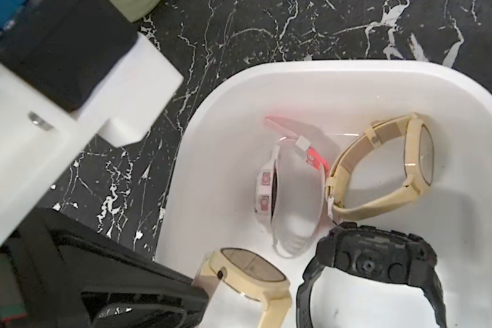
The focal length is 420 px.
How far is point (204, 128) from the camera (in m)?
0.23
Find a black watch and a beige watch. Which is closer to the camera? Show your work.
Black watch: at (377, 255), depth ≈ 19.8 cm
Beige watch: at (410, 128), depth ≈ 22.5 cm
Comparison: 19.8 < 22.5
Closer to the camera: black watch
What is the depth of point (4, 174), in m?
0.11
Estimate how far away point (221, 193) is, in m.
0.24
